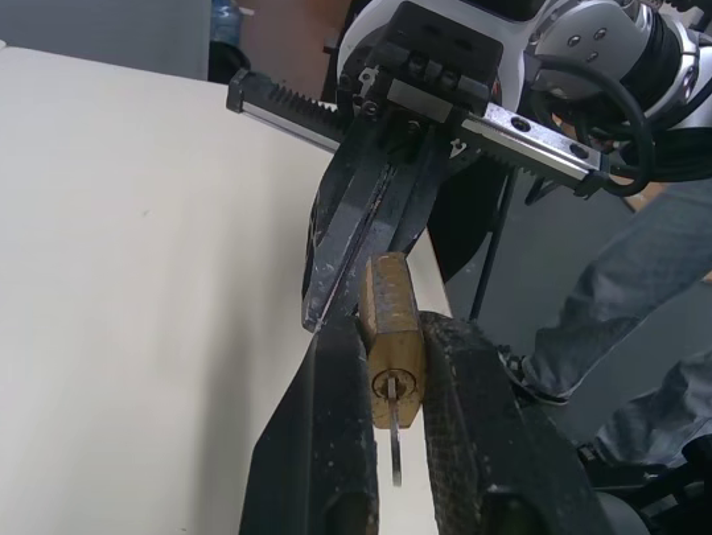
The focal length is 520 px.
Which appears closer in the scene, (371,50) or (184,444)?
(371,50)

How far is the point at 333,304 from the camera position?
0.401 feet

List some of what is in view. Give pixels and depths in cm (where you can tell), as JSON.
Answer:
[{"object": "key", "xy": [395, 443]}, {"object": "brass padlock", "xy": [392, 341], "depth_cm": 8.7}]

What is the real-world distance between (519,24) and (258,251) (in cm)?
21.8

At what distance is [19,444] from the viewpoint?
0.654 ft

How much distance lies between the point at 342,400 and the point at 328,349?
0.01m

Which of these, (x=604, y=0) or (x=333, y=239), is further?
(x=604, y=0)

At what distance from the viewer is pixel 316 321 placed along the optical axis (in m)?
0.12

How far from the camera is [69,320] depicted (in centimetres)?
25.3

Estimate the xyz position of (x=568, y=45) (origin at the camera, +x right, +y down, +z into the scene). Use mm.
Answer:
(97, -101, 239)

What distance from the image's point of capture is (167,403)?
0.753 feet

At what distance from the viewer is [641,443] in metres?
0.97

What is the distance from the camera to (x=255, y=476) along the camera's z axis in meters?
0.06

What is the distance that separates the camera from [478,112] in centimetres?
14.6

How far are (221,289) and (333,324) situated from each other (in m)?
0.22

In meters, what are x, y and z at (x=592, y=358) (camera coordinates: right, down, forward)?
(0.446, 0.173, 0.980)

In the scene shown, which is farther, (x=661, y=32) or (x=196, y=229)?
(x=196, y=229)

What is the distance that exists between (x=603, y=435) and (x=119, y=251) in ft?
3.33
